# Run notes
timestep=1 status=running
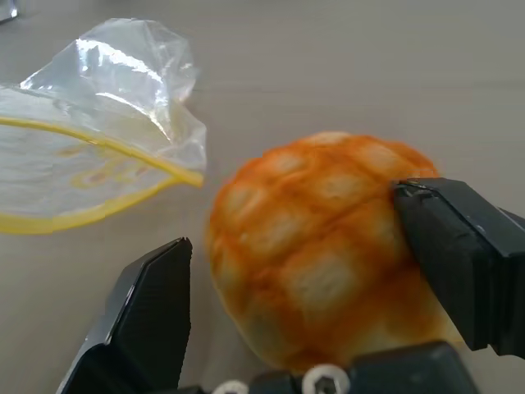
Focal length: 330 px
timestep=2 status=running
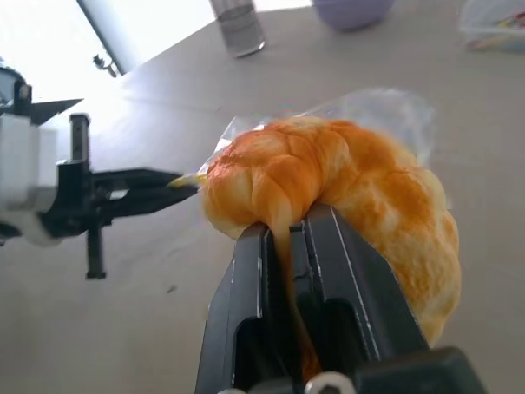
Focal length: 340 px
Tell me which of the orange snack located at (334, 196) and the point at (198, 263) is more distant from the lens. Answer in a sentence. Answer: That would be the point at (198, 263).
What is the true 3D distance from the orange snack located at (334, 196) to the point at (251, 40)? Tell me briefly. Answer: 0.616m or so.
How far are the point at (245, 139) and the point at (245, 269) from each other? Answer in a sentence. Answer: It comes to 0.054m.
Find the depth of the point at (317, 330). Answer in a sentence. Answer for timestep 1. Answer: It's 0.081m away.
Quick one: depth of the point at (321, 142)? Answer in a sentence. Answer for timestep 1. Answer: The depth is 0.111m.
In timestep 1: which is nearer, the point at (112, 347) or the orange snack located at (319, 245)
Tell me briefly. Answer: the point at (112, 347)
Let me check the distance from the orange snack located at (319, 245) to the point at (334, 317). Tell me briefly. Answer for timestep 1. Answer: Roughly 0.018m in a straight line.
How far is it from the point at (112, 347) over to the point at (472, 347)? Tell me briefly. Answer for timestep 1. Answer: approx 0.073m
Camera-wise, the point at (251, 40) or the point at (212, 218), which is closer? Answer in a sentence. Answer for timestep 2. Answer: The point at (212, 218) is closer.
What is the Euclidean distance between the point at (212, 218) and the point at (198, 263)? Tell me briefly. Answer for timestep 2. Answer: Roughly 0.174m.
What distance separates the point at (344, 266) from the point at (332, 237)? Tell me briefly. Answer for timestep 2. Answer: Around 0.009m, point to point.
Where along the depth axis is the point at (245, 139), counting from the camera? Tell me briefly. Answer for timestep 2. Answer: 0.115m from the camera.
